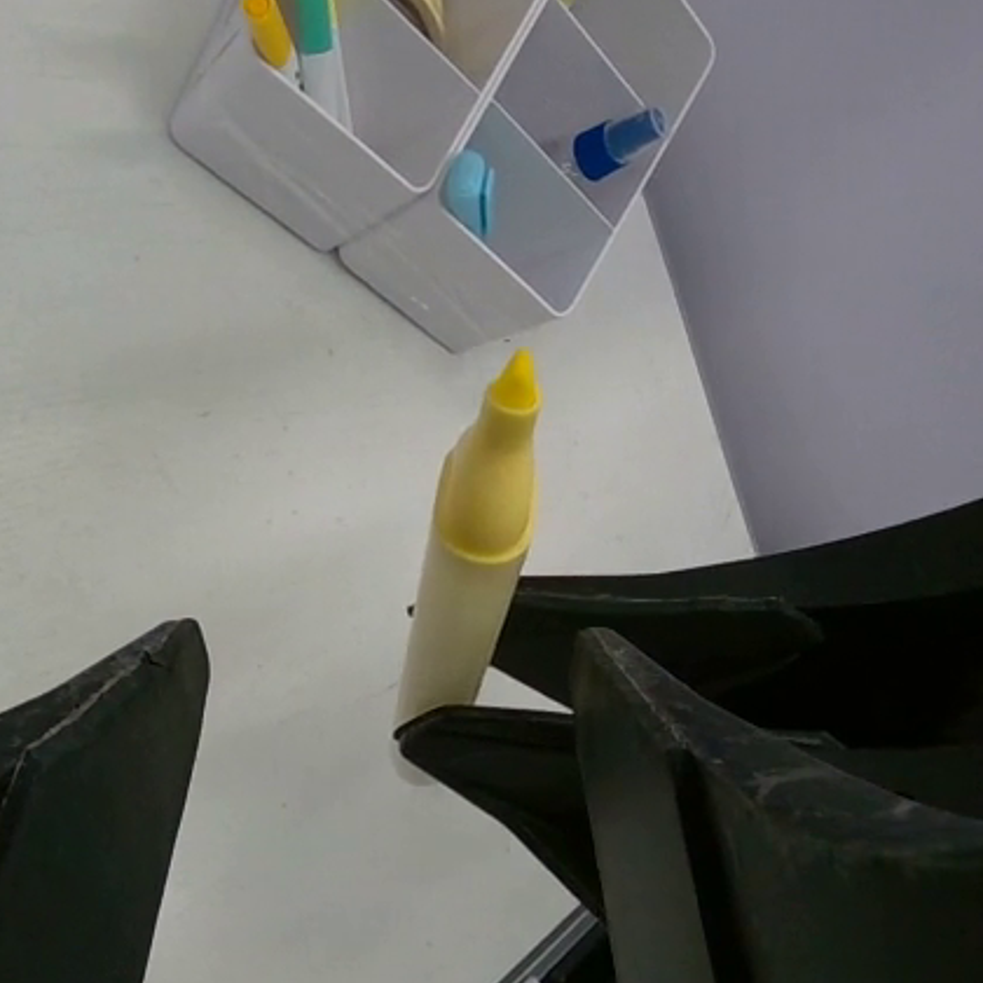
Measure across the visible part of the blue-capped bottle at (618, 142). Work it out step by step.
True span ≈ 5.1 cm
Opposite edges: (562, 169), (664, 121)
Apparent span = √((664 - 562)² + (169 - 121)²) = 113 px
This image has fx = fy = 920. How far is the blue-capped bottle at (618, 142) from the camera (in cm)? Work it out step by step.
Depth = focal length × true span / apparent span = 920 × 5.1 / 113 = 41.5 cm
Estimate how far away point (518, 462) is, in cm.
12.1
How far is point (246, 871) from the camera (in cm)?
36.6
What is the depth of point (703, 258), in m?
0.683
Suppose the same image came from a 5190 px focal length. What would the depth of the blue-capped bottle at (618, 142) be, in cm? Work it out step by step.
Depth = focal length × true span / apparent span = 5190 × 5.1 / 113 = 234.2 cm
